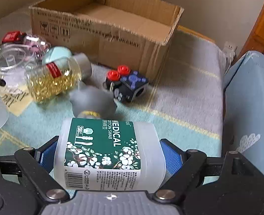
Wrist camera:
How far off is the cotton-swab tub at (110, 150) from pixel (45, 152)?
About 4.2 cm.
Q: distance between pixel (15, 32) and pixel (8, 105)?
About 16.6 cm.
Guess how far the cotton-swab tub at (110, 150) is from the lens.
About 12.1 cm.
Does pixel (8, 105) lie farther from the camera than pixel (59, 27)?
No.
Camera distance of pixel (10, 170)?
About 7.7 cm.
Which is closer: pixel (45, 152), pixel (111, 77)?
Pixel (45, 152).
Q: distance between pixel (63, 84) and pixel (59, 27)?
About 11.2 cm.
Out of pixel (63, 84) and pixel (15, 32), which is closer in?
Pixel (63, 84).
